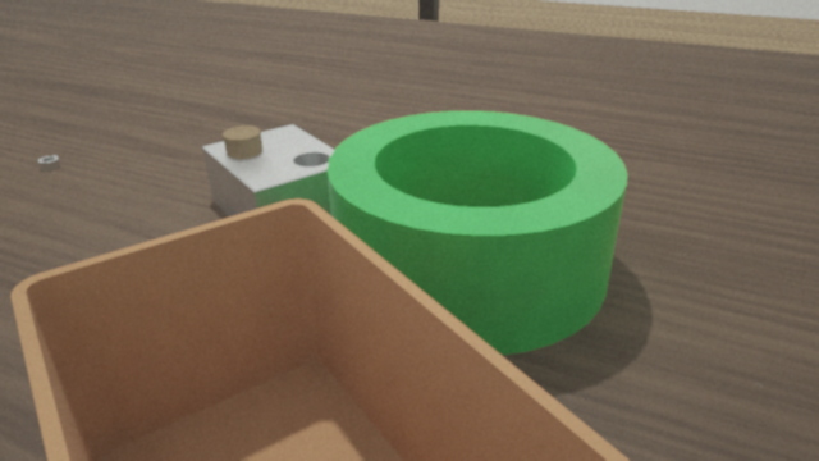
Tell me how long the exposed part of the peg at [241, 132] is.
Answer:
0.9 centimeters
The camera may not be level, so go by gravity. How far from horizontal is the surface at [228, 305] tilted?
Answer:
90 degrees
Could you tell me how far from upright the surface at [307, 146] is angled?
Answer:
89 degrees
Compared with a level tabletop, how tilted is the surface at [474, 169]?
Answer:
90 degrees
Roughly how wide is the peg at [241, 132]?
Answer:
1.7 centimeters
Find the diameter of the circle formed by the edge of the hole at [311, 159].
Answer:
1.7 centimeters
